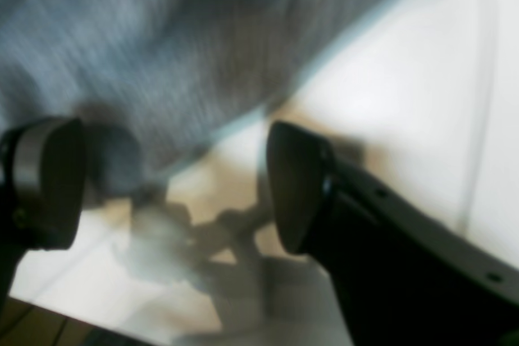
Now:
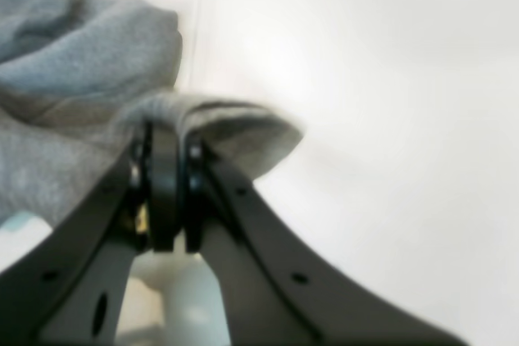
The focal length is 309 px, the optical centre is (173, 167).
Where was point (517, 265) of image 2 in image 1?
out of view
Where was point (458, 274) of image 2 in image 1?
out of view
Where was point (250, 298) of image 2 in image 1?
on the gripper
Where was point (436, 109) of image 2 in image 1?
out of view
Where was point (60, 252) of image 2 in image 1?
on the gripper
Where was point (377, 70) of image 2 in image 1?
out of view
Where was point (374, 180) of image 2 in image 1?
out of view
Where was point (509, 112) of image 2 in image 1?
out of view
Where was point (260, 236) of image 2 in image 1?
on the gripper
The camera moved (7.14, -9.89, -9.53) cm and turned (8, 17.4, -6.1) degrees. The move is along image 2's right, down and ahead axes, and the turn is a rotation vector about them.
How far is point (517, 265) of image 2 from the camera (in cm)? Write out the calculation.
In image 1: out of view, so can't triangulate
Estimated depth ≈ 19.8 cm
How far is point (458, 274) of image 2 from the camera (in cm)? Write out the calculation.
In image 1: out of view, so can't triangulate
Estimated depth ≈ 20.3 cm
